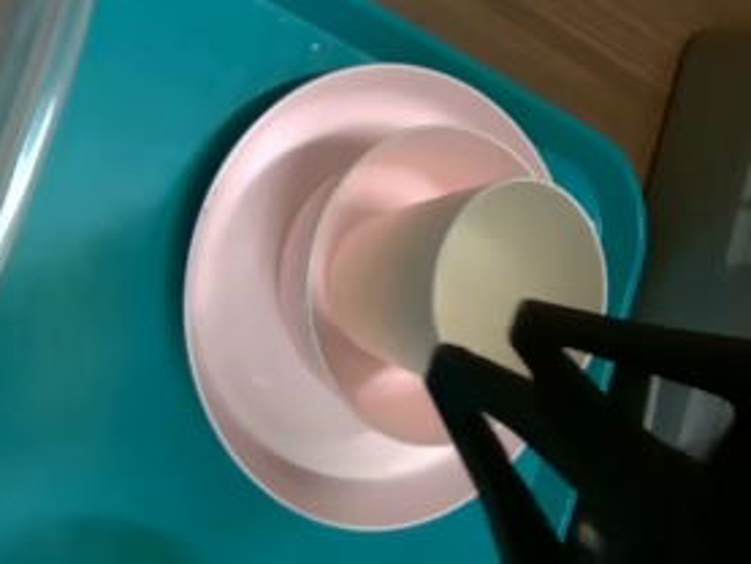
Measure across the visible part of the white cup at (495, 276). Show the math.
True size ~ 9.6 cm
Edges: (329, 276), (605, 276)
Size in the image = 605 - 329 = 276 px
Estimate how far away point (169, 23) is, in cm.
32.5
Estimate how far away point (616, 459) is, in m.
0.17
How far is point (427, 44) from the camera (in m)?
0.36
